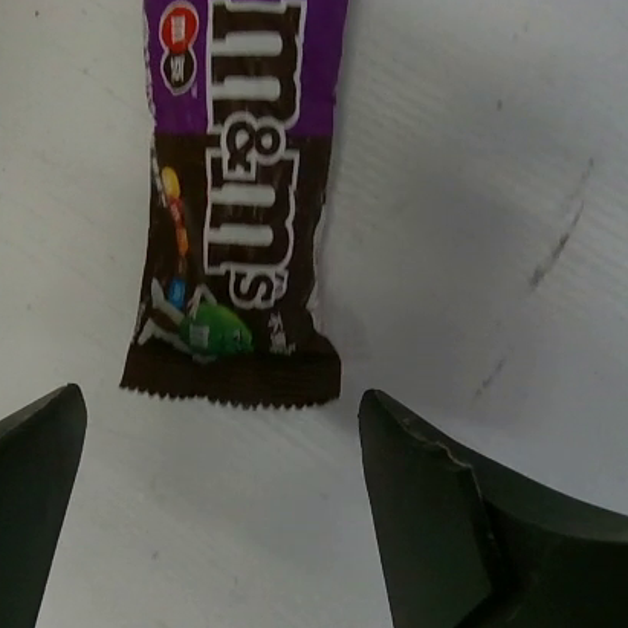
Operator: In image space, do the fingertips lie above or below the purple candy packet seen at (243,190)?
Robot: Below
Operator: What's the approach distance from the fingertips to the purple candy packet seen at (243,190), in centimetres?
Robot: Around 3.5 centimetres
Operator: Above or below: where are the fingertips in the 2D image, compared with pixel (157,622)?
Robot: Above
